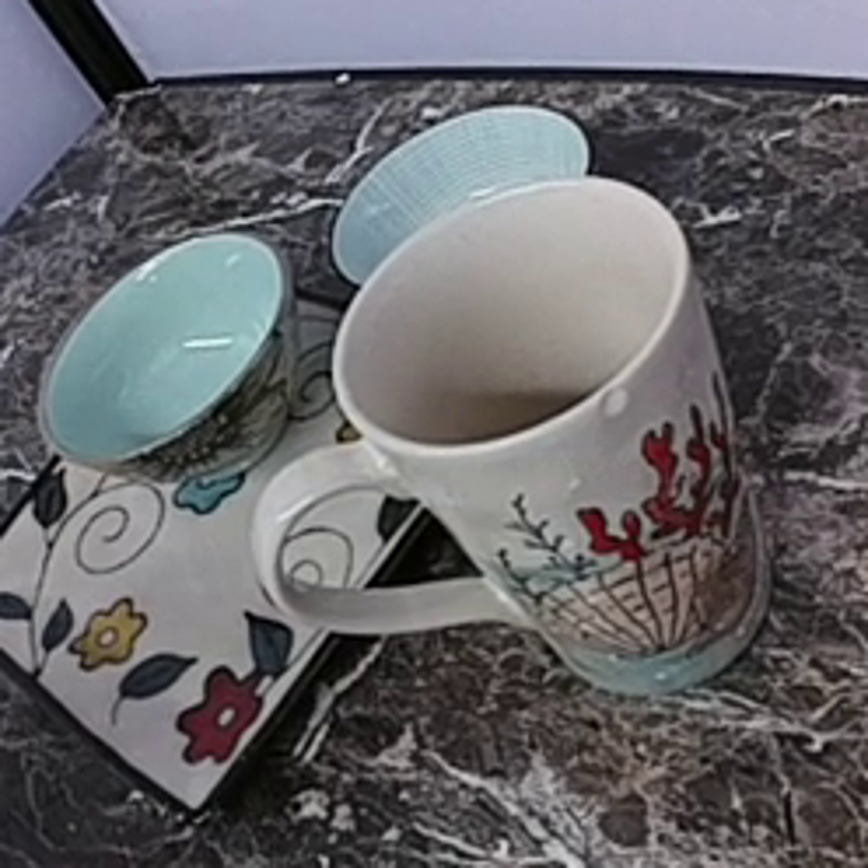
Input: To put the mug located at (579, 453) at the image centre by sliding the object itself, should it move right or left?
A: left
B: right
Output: A: left
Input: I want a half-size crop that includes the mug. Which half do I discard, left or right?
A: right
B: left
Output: B: left
